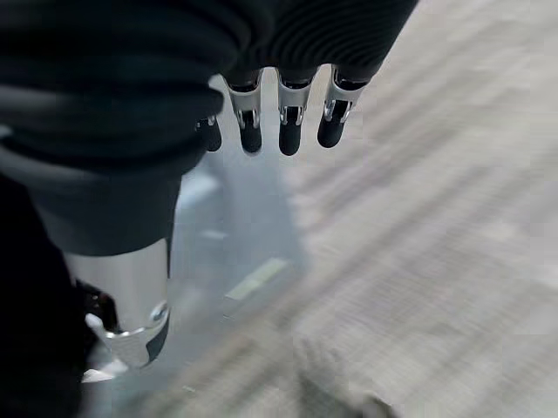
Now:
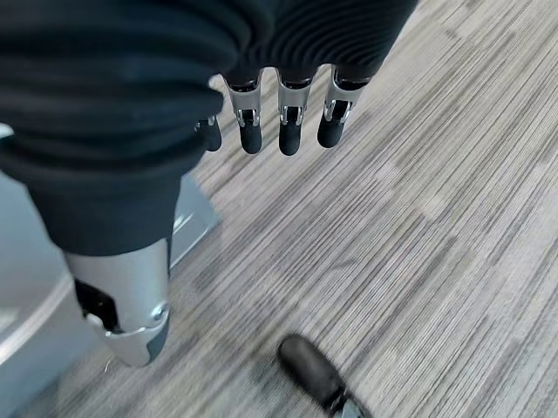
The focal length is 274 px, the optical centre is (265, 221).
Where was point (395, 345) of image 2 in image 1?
out of view
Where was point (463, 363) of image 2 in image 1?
out of view
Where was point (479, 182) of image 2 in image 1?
out of view
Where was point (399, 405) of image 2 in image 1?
out of view
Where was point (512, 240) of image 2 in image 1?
out of view
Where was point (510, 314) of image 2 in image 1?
out of view
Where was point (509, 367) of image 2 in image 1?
out of view
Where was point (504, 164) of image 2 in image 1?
out of view
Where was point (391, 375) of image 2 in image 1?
out of view
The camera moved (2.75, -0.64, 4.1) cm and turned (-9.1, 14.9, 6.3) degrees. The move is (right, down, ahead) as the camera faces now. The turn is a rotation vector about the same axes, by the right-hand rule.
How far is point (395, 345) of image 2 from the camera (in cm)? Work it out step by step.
In image 1: out of view, so can't triangulate
Depth ~ 49.4 cm
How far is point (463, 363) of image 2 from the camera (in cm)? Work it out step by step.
In image 1: out of view, so can't triangulate
Depth ~ 48.5 cm
